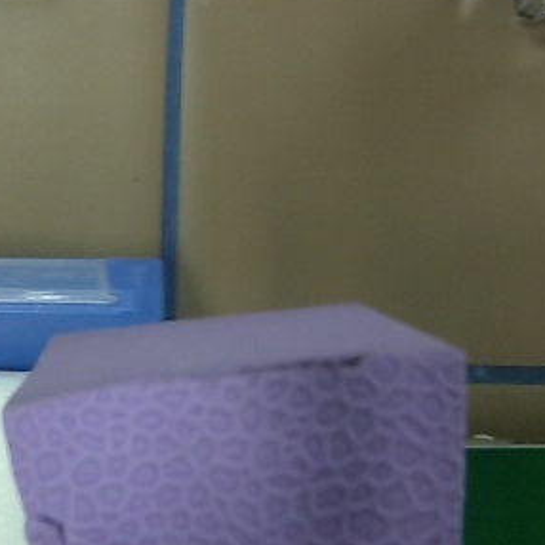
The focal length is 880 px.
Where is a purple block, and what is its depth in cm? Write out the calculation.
Location: (242, 483)
Edge pixels: (25, 504), (462, 504)
Size in pixels = 462 - 25 = 437 px
True size ≈ 6.5 cm
Depth = focal length * true size / size in pixels = 880 * 6.5 / 437 = 13.1 cm
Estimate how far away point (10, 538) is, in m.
0.401
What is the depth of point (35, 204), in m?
0.480
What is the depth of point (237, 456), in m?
0.129
